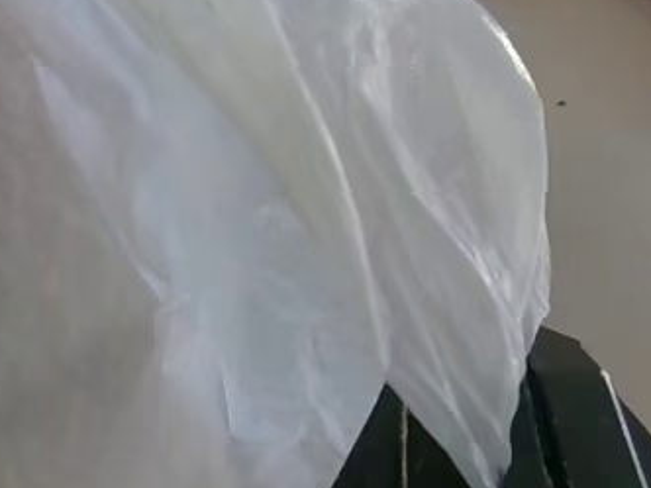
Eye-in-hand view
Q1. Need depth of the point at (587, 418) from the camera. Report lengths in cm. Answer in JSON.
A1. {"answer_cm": 6.5}

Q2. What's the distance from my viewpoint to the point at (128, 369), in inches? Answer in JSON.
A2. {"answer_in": 5.7}

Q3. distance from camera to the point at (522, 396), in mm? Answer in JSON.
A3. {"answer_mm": 68}

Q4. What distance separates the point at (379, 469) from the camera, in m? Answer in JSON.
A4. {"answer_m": 0.064}

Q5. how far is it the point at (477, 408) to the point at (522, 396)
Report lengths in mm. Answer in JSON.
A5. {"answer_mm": 5}

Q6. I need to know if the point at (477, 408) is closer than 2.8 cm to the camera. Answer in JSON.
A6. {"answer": false}

